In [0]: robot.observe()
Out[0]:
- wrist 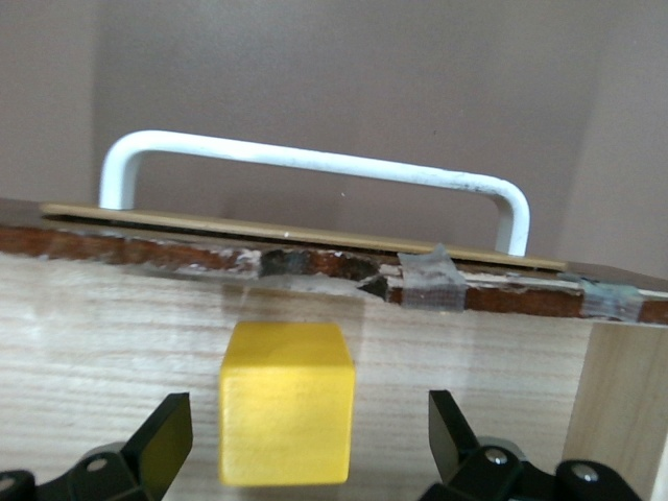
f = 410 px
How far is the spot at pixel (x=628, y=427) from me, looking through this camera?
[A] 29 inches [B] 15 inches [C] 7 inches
[C] 7 inches
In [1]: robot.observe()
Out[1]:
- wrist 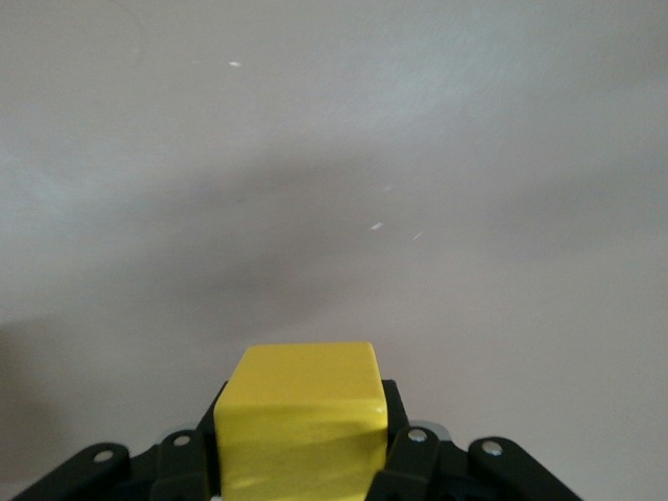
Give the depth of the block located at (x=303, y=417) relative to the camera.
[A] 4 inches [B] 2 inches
[A] 4 inches
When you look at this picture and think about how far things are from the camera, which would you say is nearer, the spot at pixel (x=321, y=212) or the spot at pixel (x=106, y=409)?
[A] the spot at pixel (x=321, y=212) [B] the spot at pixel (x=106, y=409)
[A] the spot at pixel (x=321, y=212)
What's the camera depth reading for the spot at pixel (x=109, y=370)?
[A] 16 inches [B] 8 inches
[A] 16 inches
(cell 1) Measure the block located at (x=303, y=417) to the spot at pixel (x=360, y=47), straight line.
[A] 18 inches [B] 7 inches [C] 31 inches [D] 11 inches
[D] 11 inches
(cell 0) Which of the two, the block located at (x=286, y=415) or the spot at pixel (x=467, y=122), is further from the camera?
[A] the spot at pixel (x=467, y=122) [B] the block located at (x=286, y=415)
[A] the spot at pixel (x=467, y=122)
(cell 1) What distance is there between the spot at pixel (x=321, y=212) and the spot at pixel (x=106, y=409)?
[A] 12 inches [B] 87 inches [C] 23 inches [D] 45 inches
[A] 12 inches
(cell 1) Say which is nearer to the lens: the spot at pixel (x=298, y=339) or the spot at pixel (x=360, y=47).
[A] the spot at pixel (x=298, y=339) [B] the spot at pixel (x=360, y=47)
[B] the spot at pixel (x=360, y=47)
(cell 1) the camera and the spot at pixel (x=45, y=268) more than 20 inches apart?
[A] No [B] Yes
[A] No
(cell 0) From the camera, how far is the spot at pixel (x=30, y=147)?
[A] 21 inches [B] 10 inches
[B] 10 inches
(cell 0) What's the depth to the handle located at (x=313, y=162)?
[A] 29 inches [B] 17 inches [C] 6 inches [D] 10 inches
[C] 6 inches
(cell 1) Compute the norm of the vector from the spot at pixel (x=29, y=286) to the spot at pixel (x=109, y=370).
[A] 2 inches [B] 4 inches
[B] 4 inches
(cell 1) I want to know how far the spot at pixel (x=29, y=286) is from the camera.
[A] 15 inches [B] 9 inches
[A] 15 inches
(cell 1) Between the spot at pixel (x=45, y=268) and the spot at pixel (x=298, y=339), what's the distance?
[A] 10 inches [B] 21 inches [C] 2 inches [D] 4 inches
[A] 10 inches
